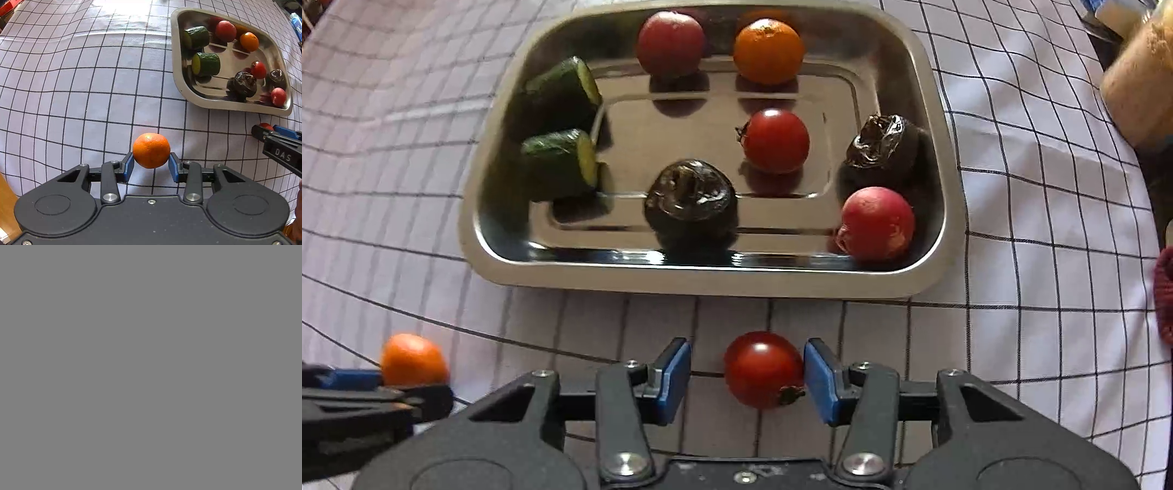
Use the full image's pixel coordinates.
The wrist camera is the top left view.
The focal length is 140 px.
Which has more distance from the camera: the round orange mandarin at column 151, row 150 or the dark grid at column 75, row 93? dark grid
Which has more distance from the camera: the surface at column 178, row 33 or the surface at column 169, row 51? surface at column 169, row 51
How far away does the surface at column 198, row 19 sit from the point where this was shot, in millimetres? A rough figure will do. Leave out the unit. 193
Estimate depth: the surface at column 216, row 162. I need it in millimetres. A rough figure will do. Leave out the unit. 187
